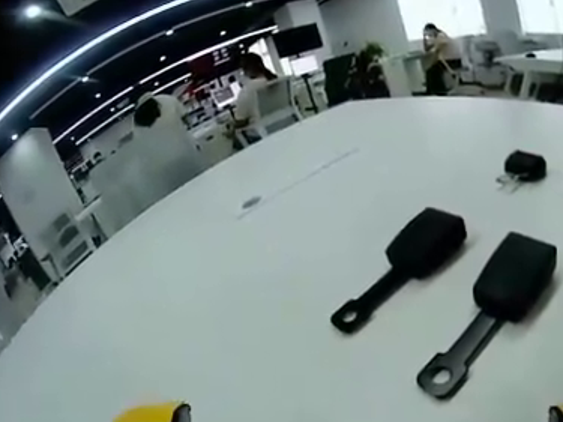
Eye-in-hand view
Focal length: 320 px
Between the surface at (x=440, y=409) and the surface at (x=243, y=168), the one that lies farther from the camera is the surface at (x=243, y=168).
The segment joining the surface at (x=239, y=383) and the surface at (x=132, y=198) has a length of 116.4 cm.
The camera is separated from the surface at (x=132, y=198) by 123.7 cm.
